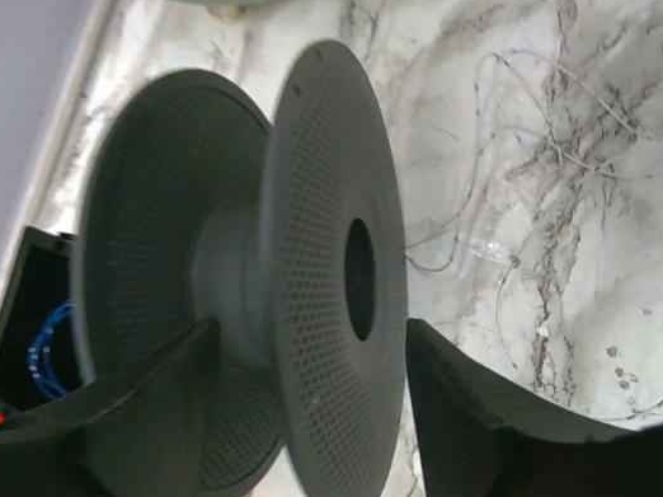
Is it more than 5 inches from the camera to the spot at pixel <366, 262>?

Yes.

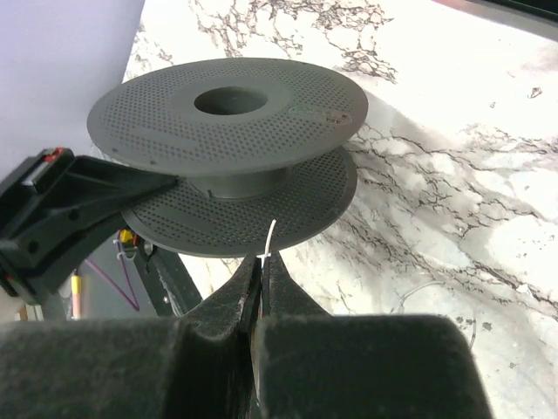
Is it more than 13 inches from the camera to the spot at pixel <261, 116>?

No.

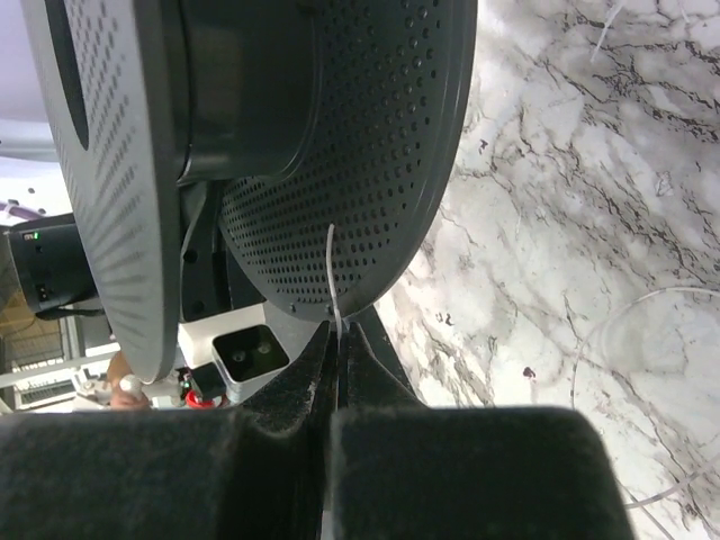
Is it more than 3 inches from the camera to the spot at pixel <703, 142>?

Yes.

